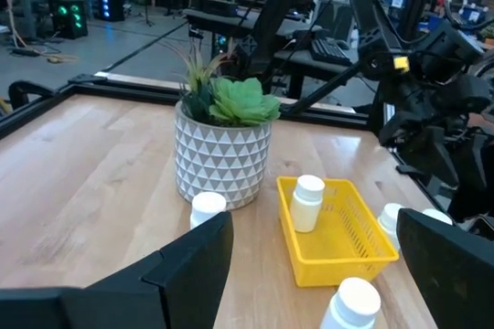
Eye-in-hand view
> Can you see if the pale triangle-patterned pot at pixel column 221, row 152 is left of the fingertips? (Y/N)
Y.
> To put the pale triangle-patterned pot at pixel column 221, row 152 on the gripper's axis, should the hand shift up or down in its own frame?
In the gripper frame, the vertical direction toward the pale triangle-patterned pot at pixel column 221, row 152 is down.
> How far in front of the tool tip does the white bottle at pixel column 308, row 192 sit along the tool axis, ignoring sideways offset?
Along where the gripper points, the separation between its tips and the white bottle at pixel column 308, row 192 is 24.9 cm.
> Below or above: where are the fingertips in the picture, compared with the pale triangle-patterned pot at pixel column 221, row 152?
The fingertips appear below the pale triangle-patterned pot at pixel column 221, row 152 in the picture.
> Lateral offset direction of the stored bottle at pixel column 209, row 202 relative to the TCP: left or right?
Relative to my fingers, the stored bottle at pixel column 209, row 202 is on my left.
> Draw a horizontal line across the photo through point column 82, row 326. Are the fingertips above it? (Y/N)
Y.
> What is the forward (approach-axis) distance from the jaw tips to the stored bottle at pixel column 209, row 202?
In the gripper's forward direction, the gap from the tips to the stored bottle at pixel column 209, row 202 measures 19.1 cm.
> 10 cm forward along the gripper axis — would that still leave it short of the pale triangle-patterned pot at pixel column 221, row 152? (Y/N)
Y.
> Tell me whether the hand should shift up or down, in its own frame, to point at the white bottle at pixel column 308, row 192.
To aim directly at the white bottle at pixel column 308, row 192, the end effector must shift, in its own frame, down.
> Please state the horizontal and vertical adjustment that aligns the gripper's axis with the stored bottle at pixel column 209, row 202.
The alignment correction needed for the stored bottle at pixel column 209, row 202 in the gripper's own frame is 9.4 cm left and 8.9 cm down.
